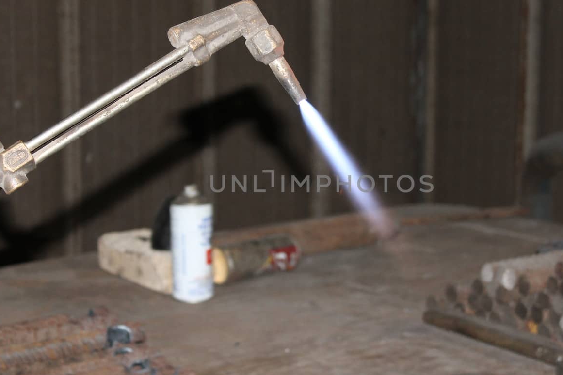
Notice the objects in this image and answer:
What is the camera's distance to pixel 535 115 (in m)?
5.36

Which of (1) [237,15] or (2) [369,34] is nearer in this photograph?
(1) [237,15]

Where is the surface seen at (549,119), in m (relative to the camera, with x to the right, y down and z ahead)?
(1.58, -0.40, 5.27)

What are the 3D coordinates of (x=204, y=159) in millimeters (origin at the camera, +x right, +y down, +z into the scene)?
(-443, -162, 5261)

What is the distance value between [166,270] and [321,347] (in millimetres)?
891

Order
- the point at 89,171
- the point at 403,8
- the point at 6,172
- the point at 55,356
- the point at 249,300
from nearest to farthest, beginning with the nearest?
the point at 6,172 < the point at 55,356 < the point at 249,300 < the point at 89,171 < the point at 403,8

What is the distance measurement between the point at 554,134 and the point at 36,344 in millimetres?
3366

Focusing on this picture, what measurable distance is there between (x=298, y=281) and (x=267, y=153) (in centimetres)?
188

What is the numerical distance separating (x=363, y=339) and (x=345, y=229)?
4.23 ft

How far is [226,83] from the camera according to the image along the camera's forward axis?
5.27 meters

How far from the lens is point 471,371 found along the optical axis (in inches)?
105

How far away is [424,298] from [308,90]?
2.42 metres

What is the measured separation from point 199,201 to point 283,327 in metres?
0.57

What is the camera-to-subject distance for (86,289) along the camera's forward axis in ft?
11.9

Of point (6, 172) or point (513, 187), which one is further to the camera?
point (513, 187)

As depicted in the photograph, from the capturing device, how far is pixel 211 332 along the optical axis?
3077 millimetres

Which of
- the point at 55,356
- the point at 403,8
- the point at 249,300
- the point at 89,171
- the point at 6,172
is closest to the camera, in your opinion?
the point at 6,172

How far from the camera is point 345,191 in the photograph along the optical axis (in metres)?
5.86

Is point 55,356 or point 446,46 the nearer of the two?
point 55,356

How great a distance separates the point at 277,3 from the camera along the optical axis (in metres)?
5.39

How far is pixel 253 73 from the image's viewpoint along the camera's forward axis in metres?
5.36

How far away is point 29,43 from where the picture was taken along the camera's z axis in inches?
183

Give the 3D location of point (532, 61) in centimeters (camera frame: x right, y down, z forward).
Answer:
(149, -75, 532)
